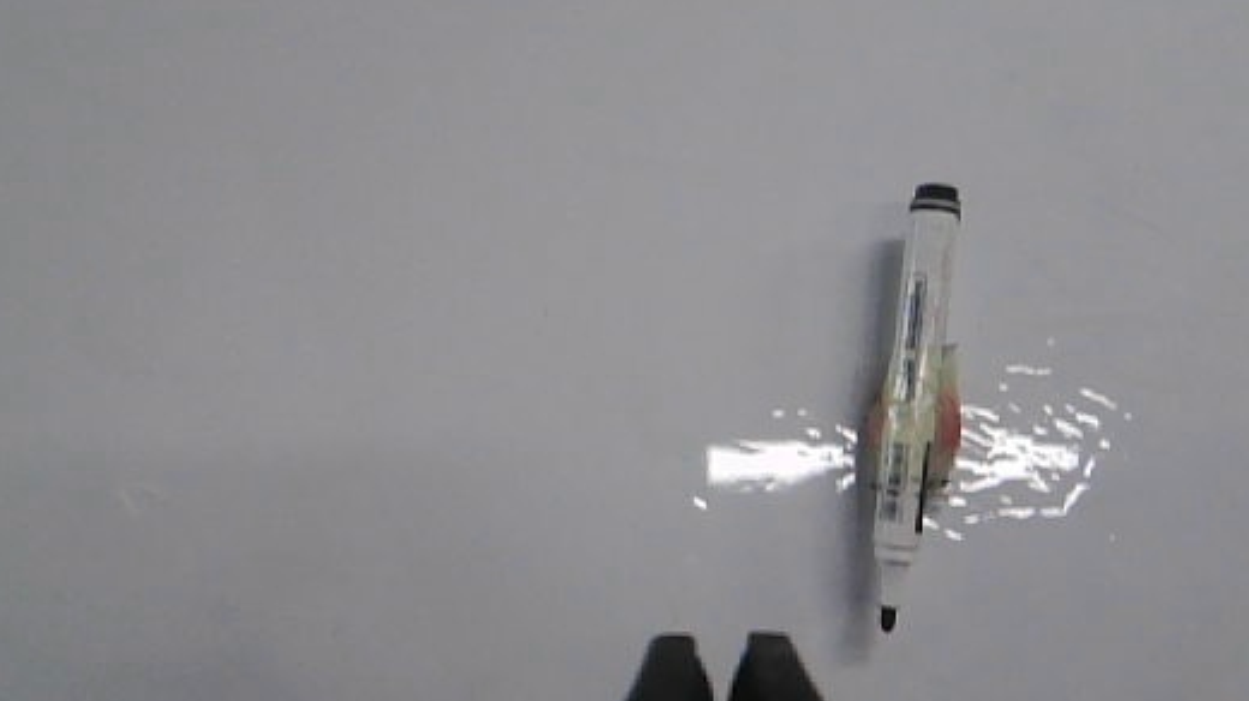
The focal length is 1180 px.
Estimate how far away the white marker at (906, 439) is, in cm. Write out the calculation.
True span ≈ 13.5 cm
Edges: (886, 630), (933, 186)
Span in pixels = sqrt((933 - 886)^2 + (630 - 186)^2) = 446 px
Distance from the camera = focal length * true span / span in pixels = 1180 * 13.5 / 446 = 35.7 cm
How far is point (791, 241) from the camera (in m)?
0.368
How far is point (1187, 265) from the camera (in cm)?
37.9
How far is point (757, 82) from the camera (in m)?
0.369
